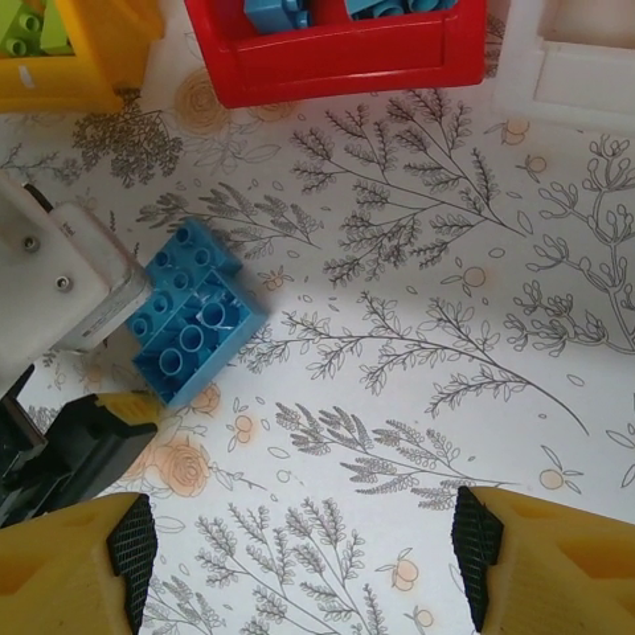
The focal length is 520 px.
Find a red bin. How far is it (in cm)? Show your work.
Position in the image: (332, 60)
Endpoints: (201, 54), (484, 54)
Size in the image = 484 − 201 = 283 px
Actual size ≈ 12.0 cm
Depth = focal length × actual size ÷ size in the image = 520 × 12.0 ÷ 283 = 22.0 cm
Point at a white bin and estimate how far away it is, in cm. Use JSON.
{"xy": [626, 86], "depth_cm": 17.7}
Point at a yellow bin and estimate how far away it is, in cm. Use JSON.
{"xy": [15, 86], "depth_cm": 28.3}
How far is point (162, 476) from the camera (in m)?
0.27
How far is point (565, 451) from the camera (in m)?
0.21
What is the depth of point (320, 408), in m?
0.25
